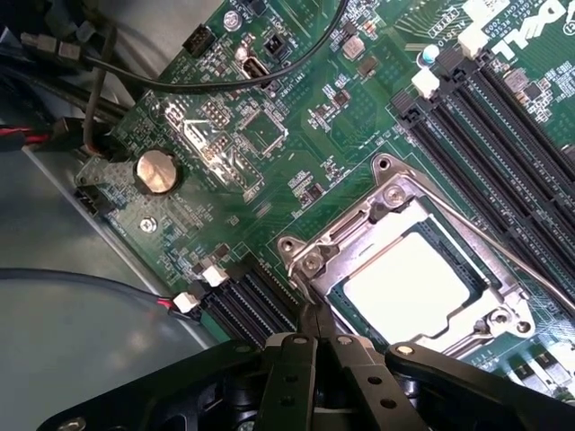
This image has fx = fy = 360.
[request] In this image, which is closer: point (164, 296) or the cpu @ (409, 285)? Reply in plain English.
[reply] Comparing how far point (164, 296) and the cpu @ (409, 285) are from the camera, the nearer is the cpu @ (409, 285).
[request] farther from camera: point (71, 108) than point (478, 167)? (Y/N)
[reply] Y.
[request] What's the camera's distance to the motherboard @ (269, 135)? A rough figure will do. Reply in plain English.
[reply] Along the camera's viewing axis, the motherboard @ (269, 135) is 0.16 metres out.
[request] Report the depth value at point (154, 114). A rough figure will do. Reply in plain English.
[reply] The estimated depth of point (154, 114) from the camera is 0.16 metres.
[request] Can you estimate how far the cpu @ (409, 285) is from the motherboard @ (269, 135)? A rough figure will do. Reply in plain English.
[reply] Measured in 3D, the distance from the motherboard @ (269, 135) to the cpu @ (409, 285) is 0.09 metres.
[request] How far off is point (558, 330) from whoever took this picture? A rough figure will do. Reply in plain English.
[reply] The camera's distance to point (558, 330) comes out to 0.15 metres.
